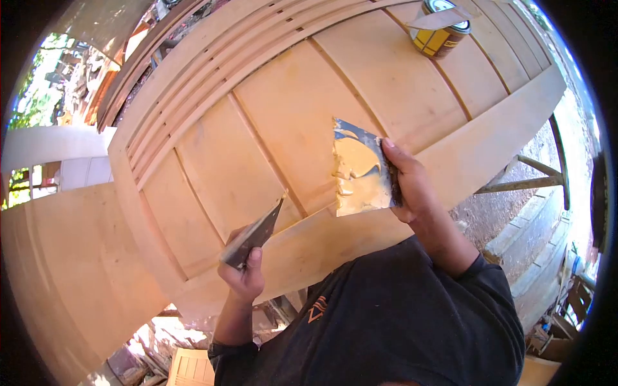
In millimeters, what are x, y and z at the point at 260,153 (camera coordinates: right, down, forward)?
(-90, -97, 396)

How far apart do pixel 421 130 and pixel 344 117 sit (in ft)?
0.516

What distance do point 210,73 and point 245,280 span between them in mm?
473

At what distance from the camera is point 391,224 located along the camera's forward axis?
34.6 cm

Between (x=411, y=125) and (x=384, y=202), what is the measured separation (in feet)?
0.708

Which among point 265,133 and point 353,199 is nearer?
point 353,199

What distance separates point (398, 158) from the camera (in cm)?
22.3

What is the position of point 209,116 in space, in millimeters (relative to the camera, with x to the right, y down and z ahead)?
(-223, -201, 401)

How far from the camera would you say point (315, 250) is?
38.8 centimetres

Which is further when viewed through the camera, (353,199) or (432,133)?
(432,133)

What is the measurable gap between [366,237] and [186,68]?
616 millimetres

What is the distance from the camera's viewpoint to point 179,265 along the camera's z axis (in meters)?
0.486

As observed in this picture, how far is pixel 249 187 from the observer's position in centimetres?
41.2

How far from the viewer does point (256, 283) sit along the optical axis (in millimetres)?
255

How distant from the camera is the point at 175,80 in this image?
1.282 ft

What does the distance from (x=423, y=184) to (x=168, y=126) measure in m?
0.591

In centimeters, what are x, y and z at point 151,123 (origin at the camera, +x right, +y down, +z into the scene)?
(-45.9, -23.3, 43.2)

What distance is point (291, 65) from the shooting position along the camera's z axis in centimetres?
35.2

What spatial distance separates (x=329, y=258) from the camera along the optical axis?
38.4 centimetres

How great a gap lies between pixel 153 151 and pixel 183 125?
0.140 meters
